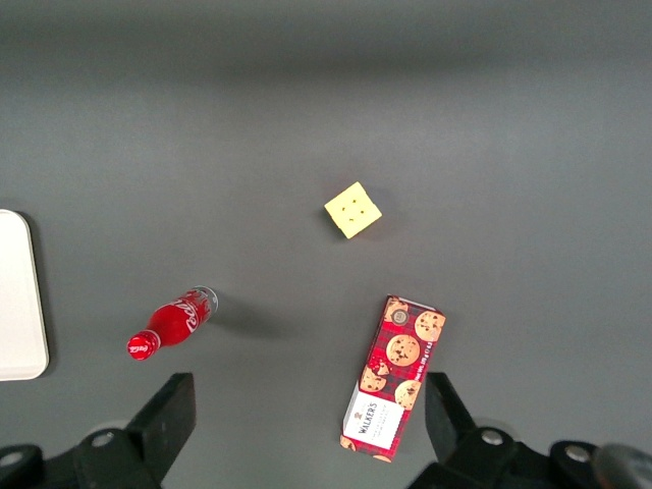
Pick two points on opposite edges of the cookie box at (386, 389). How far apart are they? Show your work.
Actual size: about 23.8 cm
Edge pixels: (364, 452), (418, 304)
Size in the image = sqrt((418 - 364)^2 + (452 - 304)^2) = 158 px
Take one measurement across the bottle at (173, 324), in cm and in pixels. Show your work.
Actual size: about 5.0 cm
Edge pixels: (161, 306), (183, 339)
Size in the image = sqrt((183 - 161)^2 + (339 - 306)^2) = 40 px
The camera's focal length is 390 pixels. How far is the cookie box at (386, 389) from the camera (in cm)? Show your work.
Distance = focal length * actual size / size in the image = 390 * 23.8 / 158 = 58.7 cm
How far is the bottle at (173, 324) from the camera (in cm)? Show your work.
Distance = focal length * actual size / size in the image = 390 * 5.0 / 40 = 48.8 cm
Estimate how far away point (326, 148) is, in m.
0.574
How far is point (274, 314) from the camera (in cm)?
60.5
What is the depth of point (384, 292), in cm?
59.7
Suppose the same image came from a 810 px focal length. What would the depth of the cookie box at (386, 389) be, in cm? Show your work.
Distance = focal length * actual size / size in the image = 810 * 23.8 / 158 = 122.0 cm
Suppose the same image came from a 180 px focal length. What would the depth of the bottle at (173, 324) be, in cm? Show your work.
Distance = focal length * actual size / size in the image = 180 * 5.0 / 40 = 22.5 cm
